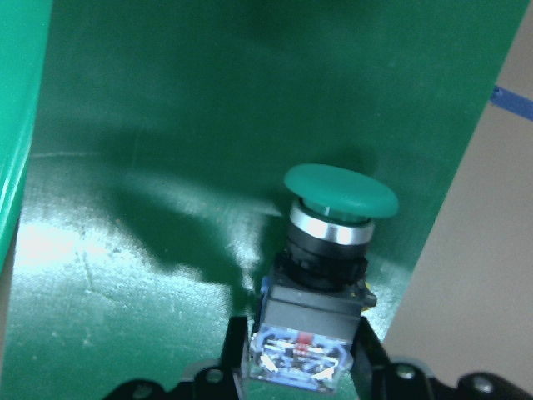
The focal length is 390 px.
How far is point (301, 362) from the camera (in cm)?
13.5
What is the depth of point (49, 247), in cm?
14.0
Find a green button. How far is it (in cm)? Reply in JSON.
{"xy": [339, 193], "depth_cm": 12.1}
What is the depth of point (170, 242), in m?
0.14
